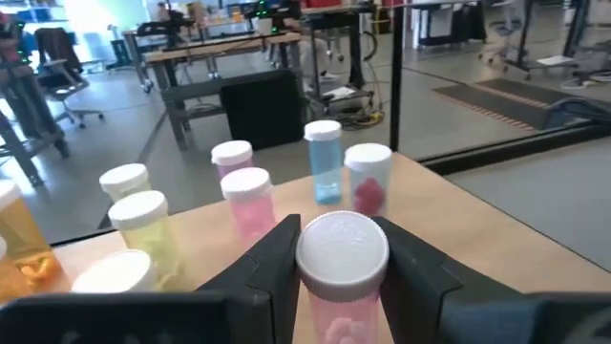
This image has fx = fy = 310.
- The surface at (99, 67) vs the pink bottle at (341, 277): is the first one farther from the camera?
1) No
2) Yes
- 2)
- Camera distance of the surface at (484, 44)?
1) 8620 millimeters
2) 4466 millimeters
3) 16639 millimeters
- 2)
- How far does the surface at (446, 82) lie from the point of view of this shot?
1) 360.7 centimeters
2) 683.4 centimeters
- 1)
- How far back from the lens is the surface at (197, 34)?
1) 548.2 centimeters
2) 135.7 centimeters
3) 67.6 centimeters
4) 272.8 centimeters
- 4)
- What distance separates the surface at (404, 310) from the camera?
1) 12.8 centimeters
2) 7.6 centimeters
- 2)
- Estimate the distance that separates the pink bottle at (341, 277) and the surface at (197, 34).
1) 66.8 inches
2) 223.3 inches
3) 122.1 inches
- 3)
